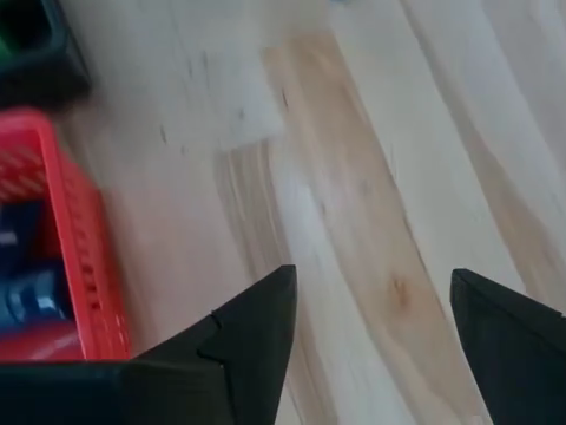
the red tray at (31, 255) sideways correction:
Left by 14.8 cm.
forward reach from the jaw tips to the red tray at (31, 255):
5.5 cm.
